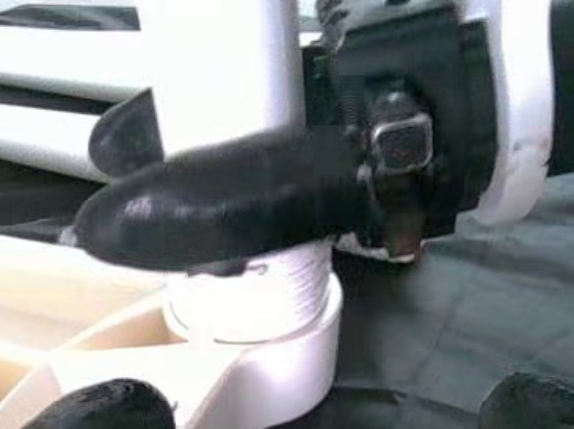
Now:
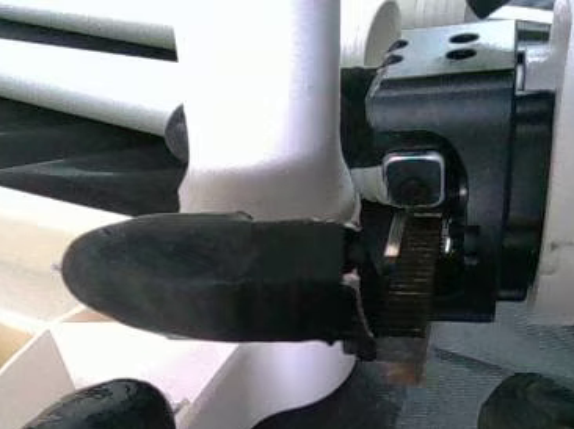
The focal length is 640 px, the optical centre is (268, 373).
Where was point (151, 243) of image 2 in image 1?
moved
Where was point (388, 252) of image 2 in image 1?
moved
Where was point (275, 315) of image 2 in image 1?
moved
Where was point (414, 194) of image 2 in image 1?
moved
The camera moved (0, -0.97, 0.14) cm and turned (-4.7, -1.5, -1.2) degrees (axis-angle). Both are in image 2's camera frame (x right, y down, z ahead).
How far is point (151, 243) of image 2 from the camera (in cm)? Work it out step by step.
Same point in image 1: it moved, so can't triangulate
Estimated depth ≈ 11.5 cm
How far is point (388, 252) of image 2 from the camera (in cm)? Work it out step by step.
Same point in image 1: it moved, so can't triangulate
Estimated depth ≈ 11.7 cm
